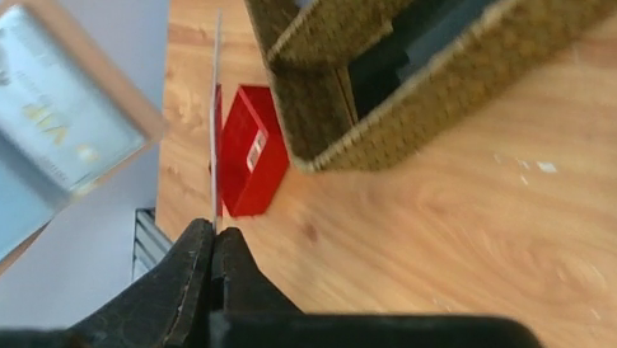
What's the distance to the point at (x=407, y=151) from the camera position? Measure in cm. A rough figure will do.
33 centimetres

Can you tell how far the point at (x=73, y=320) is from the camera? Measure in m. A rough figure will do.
0.77 metres

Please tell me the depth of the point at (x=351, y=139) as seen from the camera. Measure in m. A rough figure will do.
0.29 metres

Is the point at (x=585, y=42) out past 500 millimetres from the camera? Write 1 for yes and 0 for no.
0

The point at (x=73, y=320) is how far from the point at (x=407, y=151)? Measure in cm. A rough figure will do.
64 centimetres

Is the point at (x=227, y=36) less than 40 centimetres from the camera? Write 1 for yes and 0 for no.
0

